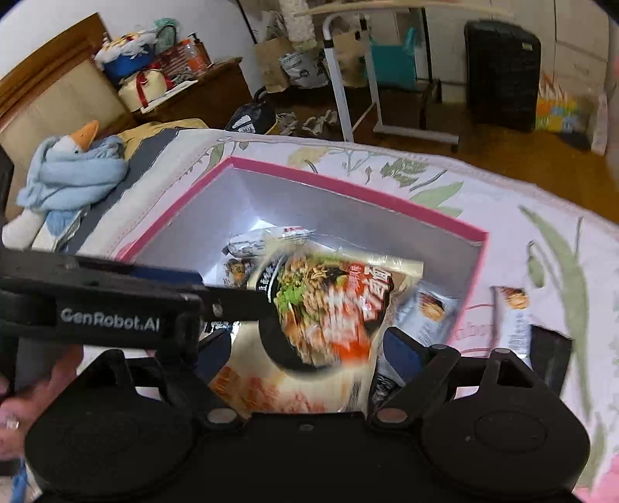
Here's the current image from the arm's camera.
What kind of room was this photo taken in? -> A bedroom
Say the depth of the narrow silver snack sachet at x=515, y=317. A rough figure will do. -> ~0.21m
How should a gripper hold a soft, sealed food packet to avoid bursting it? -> Gently, by its edges
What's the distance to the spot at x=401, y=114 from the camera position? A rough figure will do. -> ~1.19m
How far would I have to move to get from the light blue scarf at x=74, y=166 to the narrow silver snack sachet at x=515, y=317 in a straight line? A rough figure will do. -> ~0.94m
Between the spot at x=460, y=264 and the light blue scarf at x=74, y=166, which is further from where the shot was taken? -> The light blue scarf at x=74, y=166
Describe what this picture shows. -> A black gripper is at a large food packet in an open pink-edged box of packets, with a bedroom behind.
